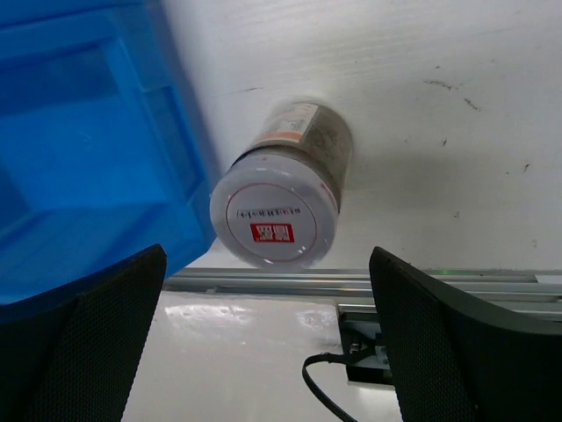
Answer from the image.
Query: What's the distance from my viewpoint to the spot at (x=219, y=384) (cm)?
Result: Somewhere near 44.5cm.
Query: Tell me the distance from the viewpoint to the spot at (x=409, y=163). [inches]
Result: 8.8in, roughly.
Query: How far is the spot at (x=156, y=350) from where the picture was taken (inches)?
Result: Roughly 17.1in from the viewpoint.
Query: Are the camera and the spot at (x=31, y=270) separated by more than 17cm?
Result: Yes
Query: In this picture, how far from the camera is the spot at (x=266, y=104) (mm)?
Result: Roughly 224mm.
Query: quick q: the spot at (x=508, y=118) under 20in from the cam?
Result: Yes
